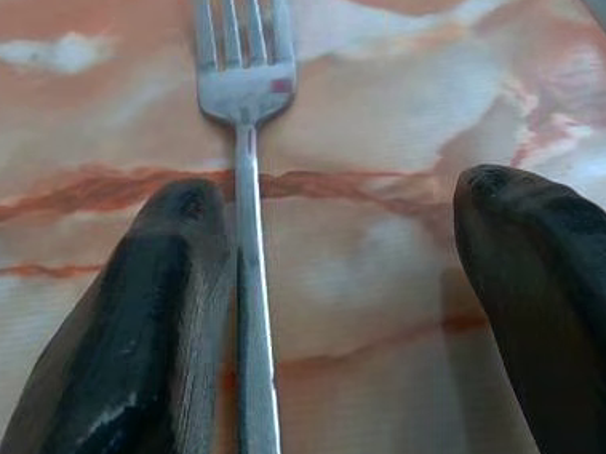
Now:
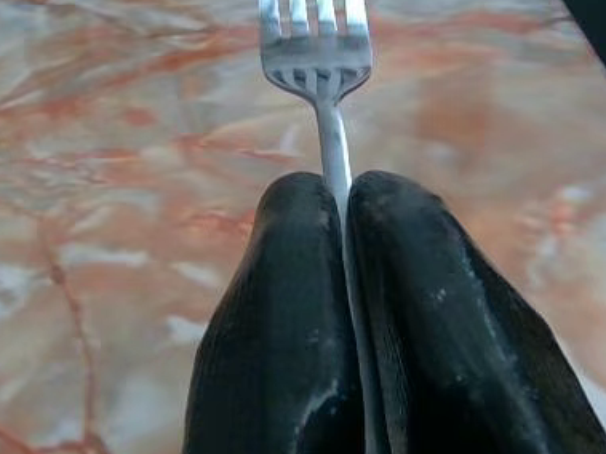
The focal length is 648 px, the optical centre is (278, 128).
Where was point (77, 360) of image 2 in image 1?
out of view
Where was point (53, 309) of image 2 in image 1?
out of view
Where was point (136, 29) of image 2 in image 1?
out of view
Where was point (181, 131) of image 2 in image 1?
out of view
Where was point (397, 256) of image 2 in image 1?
on the gripper
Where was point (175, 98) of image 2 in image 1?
out of view
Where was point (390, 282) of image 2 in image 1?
on the gripper
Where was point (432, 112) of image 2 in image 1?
out of view
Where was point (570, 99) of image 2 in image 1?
out of view
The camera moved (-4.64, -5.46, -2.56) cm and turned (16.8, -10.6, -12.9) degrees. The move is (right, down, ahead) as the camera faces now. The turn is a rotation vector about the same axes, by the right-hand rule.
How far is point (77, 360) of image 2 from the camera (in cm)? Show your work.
Same point in image 1: out of view, so can't triangulate
Depth by eye ≈ 22.1 cm
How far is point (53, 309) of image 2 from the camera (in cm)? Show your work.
Same point in image 1: out of view, so can't triangulate
Depth by eye ≈ 24.2 cm
